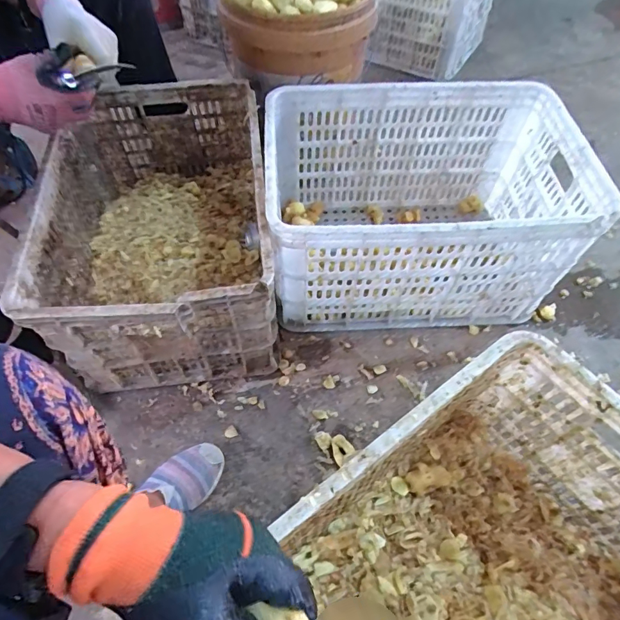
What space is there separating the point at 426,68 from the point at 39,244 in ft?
3.931

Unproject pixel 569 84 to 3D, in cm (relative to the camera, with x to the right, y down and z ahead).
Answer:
(75.3, -65.7, 127.6)

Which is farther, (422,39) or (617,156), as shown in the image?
(422,39)

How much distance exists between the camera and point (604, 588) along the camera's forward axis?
55.4 cm

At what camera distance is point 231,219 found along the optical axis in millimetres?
911

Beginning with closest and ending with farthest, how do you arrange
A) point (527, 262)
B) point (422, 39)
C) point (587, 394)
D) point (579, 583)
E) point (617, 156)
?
1. point (587, 394)
2. point (579, 583)
3. point (527, 262)
4. point (617, 156)
5. point (422, 39)

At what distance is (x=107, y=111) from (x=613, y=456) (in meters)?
0.977

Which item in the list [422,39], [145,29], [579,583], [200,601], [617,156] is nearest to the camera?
[200,601]

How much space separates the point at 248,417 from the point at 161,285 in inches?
11.28

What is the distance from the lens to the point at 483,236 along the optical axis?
0.622 meters

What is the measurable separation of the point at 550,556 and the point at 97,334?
67.9cm

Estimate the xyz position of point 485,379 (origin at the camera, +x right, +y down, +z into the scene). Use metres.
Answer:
(0.239, 0.095, 0.582)

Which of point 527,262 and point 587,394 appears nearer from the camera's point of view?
point 587,394

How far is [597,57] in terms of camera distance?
1348mm

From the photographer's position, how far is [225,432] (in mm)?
710

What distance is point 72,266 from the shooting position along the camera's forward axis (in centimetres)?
68.7

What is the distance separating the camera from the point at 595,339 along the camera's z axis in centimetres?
83.4

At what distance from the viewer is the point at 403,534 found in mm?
587

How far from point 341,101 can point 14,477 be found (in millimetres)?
790

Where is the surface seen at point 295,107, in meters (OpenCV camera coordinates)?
(-0.028, -0.378, 0.805)

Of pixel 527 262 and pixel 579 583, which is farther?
pixel 527 262

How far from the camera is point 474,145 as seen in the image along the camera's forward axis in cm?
90.0

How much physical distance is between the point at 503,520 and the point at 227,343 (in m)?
0.473
